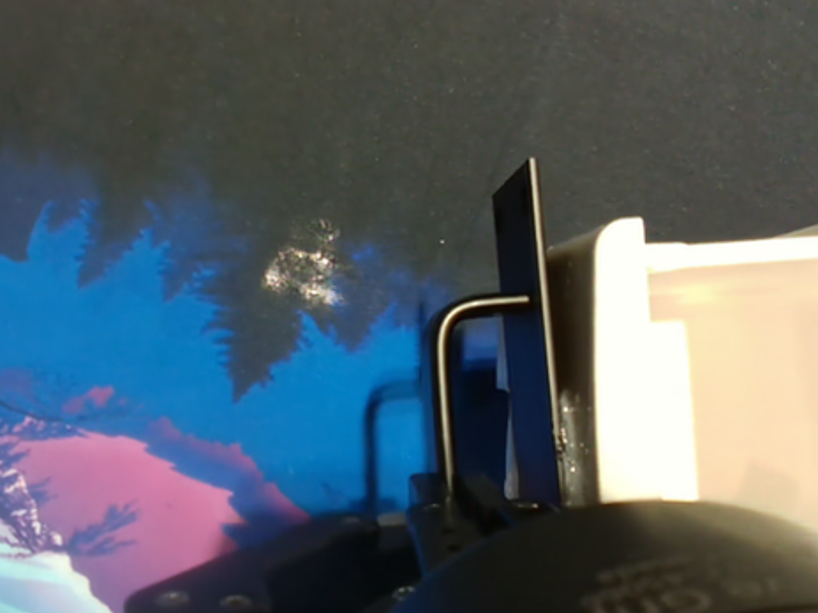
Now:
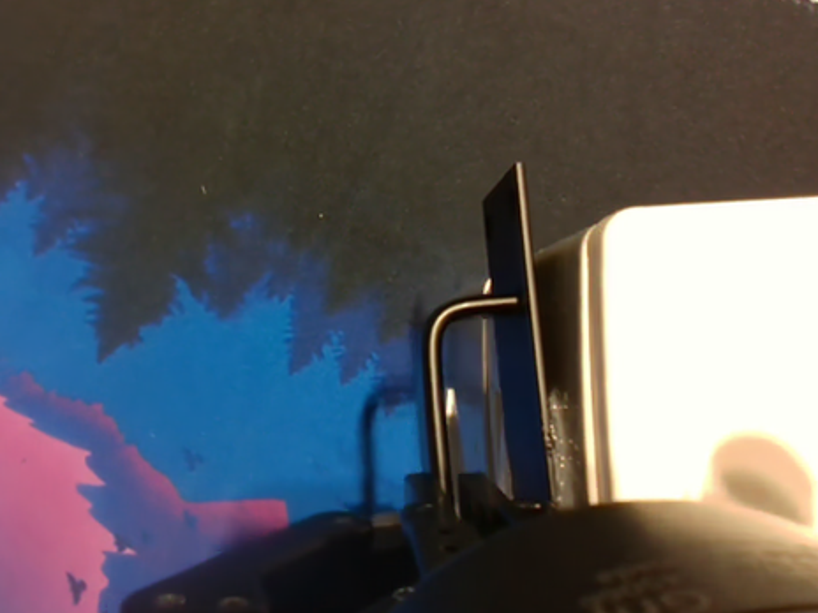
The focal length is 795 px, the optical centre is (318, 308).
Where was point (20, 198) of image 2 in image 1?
[145, 245]
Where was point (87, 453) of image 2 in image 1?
[229, 493]
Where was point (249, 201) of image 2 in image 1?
[369, 232]
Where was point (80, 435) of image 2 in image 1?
[220, 476]
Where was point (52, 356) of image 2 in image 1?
[187, 400]
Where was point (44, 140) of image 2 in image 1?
[163, 184]
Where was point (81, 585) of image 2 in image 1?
out of view
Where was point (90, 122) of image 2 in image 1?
[207, 164]
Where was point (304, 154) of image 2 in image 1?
[420, 181]
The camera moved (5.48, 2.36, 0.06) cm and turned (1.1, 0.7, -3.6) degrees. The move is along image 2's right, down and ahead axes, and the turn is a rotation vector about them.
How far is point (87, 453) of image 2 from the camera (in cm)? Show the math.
Same point in image 1: (229, 493)
Lens distortion: small
Corrected for the turn = (229, 493) rotated by (-1.1, -0.7, 3.6) degrees = (207, 503)
Shift in x = 207 - 87 = 120 px
Pixels from centre = 207 - 318 = -111 px
Depth = (focal length * move right - pixels from centre * move ahead) / shift = (795 * 5.48 - (-111) * 0.06) / 120 = (4356.6 - (-6.66)) / 120 = 4363.26 / 120 = 36.4 cm
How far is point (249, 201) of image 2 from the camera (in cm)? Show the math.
Same point in image 1: (369, 232)
Lens distortion: small
Corrected for the turn = (369, 232) rotated by (-1.1, -0.7, 3.6) degrees = (363, 250)
Shift in x = 363 - 249 = 114 px
Pixels from centre = 363 - 318 = 45 px
Depth = (focal length * move right - pixels from centre * move ahead) / shift = (795 * 5.48 - 45 * 0.06) / 114 = (4356.6 - 2.7) / 114 = 4353.9 / 114 = 38.2 cm
